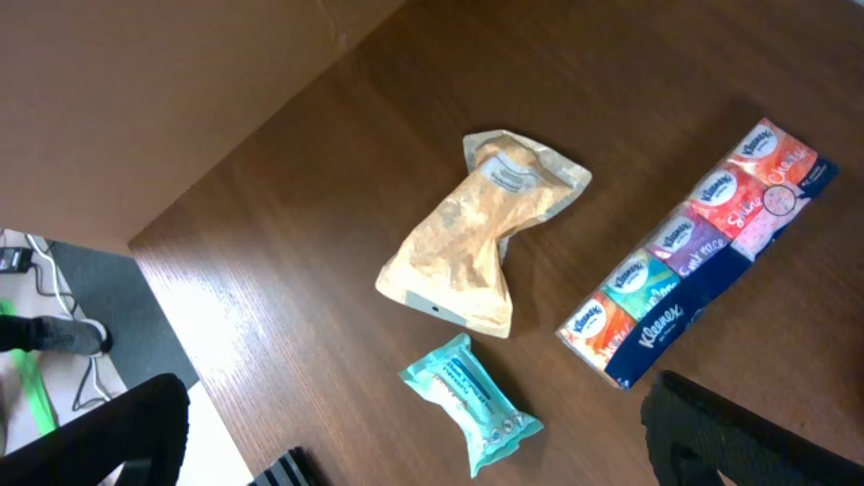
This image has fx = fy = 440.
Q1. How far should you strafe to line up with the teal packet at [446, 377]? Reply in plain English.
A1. The horizontal offset in the image from the tool tip to the teal packet at [446, 377] is 1.2 cm to the right.

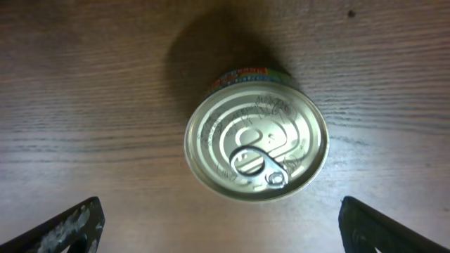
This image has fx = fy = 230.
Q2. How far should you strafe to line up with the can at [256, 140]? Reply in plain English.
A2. The horizontal offset in the image from the tool tip to the can at [256, 140] is 1.8 cm to the right.

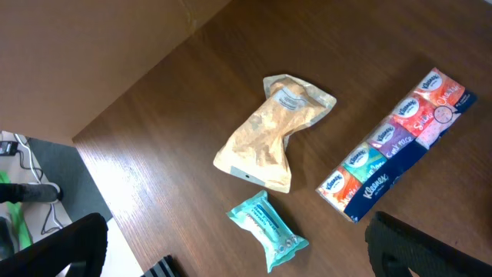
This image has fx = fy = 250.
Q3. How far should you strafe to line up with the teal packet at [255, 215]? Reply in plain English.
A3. The horizontal offset in the image from the tool tip to the teal packet at [255, 215] is 1.5 cm to the right.

